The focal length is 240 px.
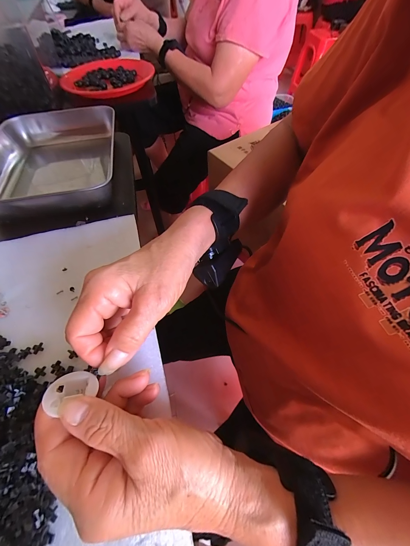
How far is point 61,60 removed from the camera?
680mm

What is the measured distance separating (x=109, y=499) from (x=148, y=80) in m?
0.748

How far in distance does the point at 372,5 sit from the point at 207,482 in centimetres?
35.9

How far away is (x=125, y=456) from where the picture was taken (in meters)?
0.128

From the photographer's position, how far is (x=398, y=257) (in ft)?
0.469

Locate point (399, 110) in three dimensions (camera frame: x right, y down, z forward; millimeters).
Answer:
(122, -103, 148)

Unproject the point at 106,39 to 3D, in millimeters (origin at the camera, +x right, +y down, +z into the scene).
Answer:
(-332, -784, 791)

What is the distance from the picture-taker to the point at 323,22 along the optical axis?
1.873 m

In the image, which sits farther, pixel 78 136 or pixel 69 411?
pixel 78 136

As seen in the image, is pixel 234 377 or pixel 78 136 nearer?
pixel 78 136

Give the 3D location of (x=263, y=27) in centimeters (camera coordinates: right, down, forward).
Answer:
(15.9, -66.4, 63.6)

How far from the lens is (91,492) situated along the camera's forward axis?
0.401 ft

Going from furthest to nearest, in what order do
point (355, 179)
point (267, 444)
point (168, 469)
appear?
point (267, 444), point (355, 179), point (168, 469)

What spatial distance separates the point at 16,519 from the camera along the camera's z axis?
0.157 metres

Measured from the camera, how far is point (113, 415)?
0.140 meters

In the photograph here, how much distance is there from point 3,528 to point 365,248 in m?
0.298

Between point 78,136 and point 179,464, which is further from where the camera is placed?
point 78,136

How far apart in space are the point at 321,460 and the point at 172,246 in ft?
0.887

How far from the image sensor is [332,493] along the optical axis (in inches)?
5.86

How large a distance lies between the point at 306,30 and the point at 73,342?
294.6 cm

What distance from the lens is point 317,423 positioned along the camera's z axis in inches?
9.76

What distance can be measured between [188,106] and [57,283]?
0.888 metres

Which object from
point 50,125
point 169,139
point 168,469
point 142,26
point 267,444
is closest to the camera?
point 168,469
